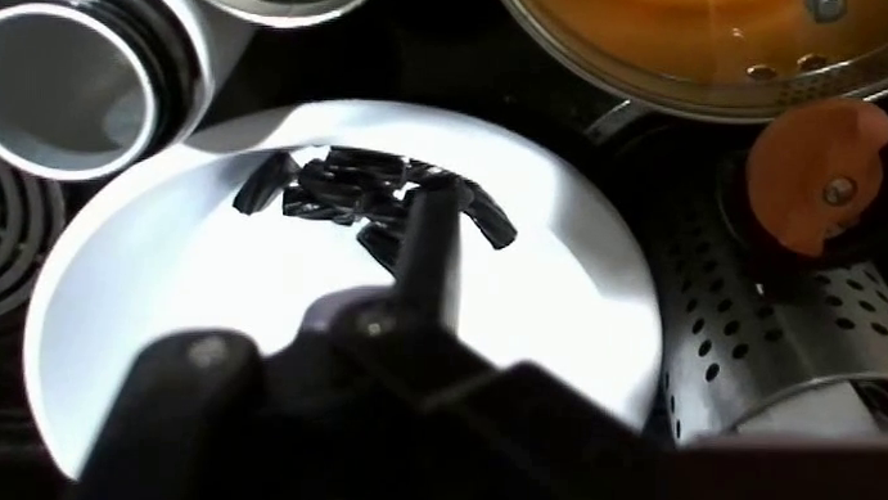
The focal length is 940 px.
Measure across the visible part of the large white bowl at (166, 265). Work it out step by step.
Actual size ≈ 26.6 cm
Edge pixels: (31, 304), (640, 251)
Size in the image = √((640 − 31)² + (304 − 251)²) = 611 px
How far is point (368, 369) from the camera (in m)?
0.11
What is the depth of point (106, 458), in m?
0.09
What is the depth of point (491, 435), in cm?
8.8
